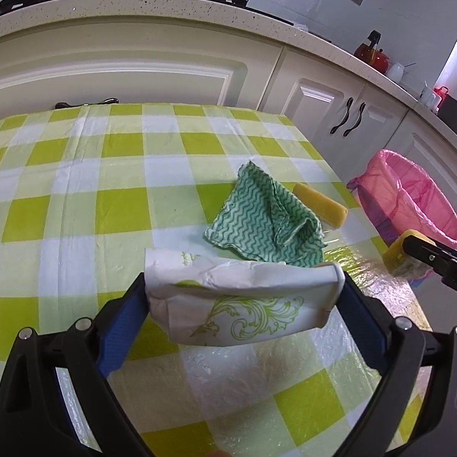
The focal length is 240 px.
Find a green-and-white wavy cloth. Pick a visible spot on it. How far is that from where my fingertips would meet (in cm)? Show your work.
Where the fingertips would meet: at (243, 273), depth ≈ 13.1 cm
Green-and-white wavy cloth: at (263, 221), depth ≈ 24.8 cm
Ahead = object depth - fingertip depth = 24.8 - 13.1 = 11.7 cm
Right of the fingertips ≈ 2.0 cm
Down from the fingertips ≈ -2.5 cm
Total distance = √(ahead² + right² + down²) = √(11.7² + 2.0² + (-2.5)²) = 12.1 cm
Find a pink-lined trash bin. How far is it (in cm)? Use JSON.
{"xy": [401, 199], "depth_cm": 28.6}
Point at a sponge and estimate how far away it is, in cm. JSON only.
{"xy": [326, 209], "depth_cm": 24.6}
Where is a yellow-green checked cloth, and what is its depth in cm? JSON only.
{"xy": [54, 204], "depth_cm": 18.7}
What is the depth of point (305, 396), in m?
0.148
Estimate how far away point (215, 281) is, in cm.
9.6
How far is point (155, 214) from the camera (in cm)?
22.3
